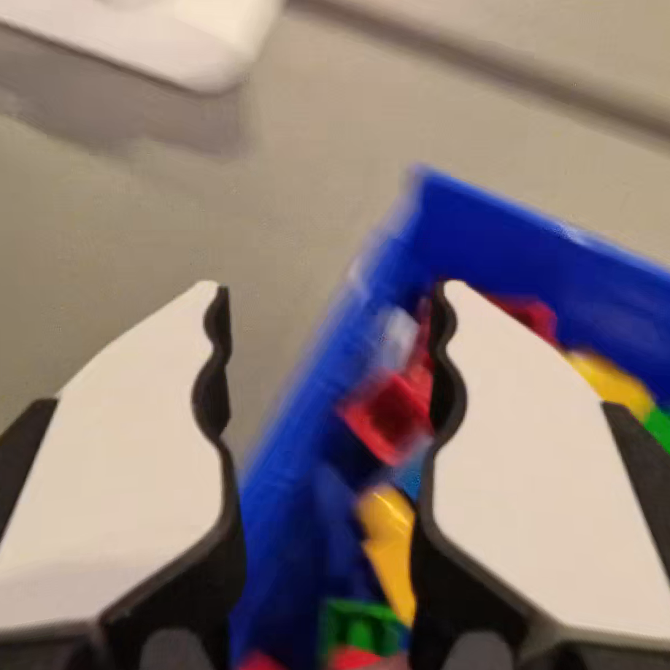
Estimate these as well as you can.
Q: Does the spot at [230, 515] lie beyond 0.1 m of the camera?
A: no
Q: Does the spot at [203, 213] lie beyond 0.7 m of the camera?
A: no
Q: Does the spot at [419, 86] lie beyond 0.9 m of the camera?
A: no
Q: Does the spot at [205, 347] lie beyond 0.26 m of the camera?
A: no
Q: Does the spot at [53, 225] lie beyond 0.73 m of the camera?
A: no
